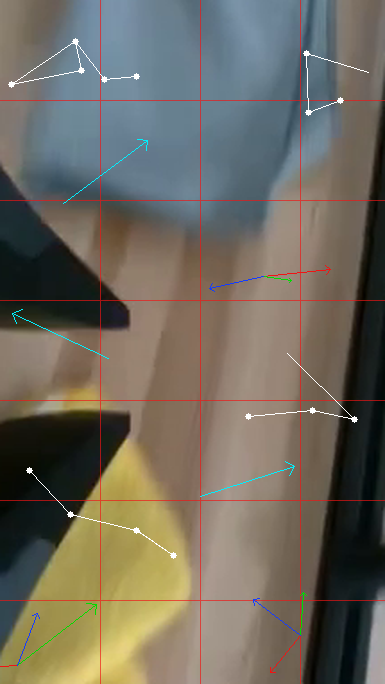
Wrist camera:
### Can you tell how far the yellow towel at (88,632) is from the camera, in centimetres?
23.4 centimeters

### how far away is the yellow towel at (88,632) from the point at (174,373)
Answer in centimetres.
11.7 centimeters

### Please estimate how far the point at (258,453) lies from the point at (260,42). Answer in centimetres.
23.7 centimeters

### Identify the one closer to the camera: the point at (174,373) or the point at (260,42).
the point at (174,373)

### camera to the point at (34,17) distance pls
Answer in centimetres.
30.7 centimeters

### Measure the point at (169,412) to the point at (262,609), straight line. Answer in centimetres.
10.0 centimeters

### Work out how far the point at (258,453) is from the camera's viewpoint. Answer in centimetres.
28.7 centimeters

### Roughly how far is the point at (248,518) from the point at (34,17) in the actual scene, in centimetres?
28.4 centimeters

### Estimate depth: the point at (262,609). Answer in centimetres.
27.3 centimeters

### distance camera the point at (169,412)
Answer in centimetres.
28.1 centimeters

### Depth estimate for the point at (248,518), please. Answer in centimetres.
28.0 centimeters

